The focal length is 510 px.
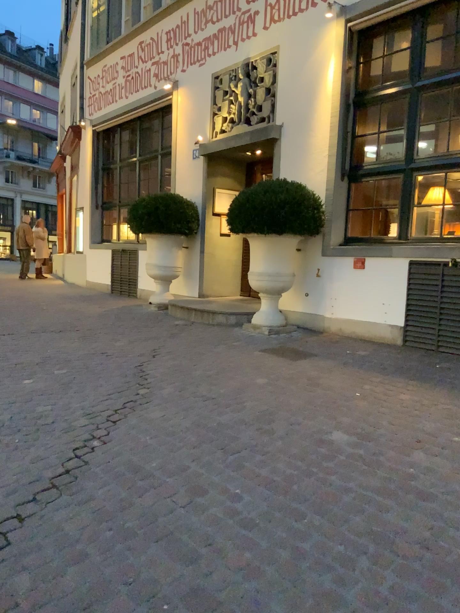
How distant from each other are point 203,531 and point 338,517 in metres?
0.56

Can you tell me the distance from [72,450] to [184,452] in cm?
63

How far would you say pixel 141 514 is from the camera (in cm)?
220

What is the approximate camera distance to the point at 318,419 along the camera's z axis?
3176 millimetres

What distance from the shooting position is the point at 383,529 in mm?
2031

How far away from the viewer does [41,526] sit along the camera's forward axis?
7.03 ft

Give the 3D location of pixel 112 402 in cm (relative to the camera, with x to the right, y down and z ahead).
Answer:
(-82, 72, 357)

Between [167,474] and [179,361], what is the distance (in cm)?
203

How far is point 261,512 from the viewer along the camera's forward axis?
2.17 m

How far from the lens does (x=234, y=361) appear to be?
4.53m

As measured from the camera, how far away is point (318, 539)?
78.3 inches

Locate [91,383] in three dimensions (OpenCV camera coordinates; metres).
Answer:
(-1.08, 0.65, 3.98)

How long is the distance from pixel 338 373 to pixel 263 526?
7.19 ft

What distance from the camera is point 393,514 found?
2.13 meters

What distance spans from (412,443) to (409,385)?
1043 mm

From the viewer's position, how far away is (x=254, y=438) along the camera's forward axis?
9.59 ft

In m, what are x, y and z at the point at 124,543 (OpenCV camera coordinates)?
(-0.41, 0.96, 2.01)
